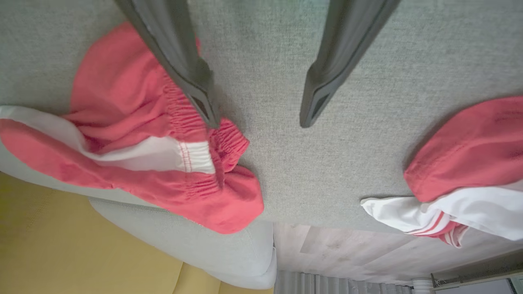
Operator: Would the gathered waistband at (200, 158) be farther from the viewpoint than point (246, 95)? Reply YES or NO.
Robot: NO
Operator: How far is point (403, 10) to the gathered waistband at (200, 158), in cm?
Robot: The distance is about 13.7cm.
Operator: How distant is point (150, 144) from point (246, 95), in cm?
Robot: About 7.3cm.
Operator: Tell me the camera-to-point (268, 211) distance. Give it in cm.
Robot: About 30.7cm from the camera.
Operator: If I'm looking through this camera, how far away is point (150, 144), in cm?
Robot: I'd estimate 12.7cm.
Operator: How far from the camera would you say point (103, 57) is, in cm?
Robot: Point (103, 57) sits about 11.8cm away.
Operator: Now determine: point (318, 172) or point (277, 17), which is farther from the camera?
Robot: The farther one is point (318, 172).
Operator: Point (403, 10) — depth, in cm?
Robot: Estimated at 10.0cm.
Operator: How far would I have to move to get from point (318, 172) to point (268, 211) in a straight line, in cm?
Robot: Roughly 13.7cm in a straight line.
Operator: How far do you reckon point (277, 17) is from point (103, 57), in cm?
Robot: It comes to 10.6cm.
